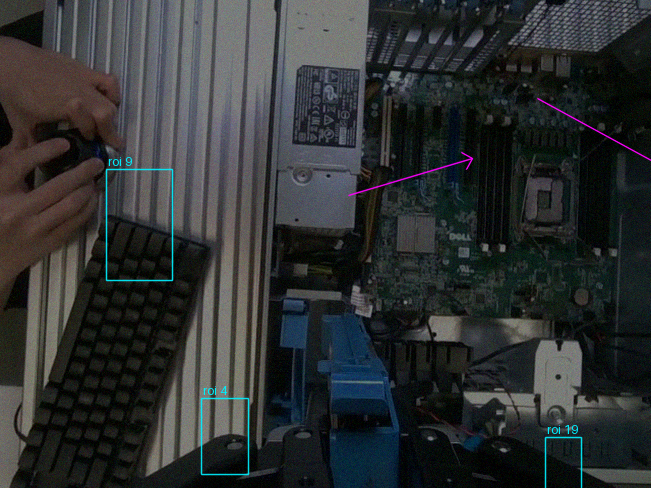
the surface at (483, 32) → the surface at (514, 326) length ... 33.3 cm
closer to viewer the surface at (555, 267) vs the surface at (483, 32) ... the surface at (483, 32)
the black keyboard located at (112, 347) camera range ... 44.6 cm
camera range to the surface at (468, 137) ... 47.1 cm
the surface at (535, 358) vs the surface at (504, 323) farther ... the surface at (504, 323)
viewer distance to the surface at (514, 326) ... 48.8 cm
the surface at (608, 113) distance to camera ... 48.3 cm
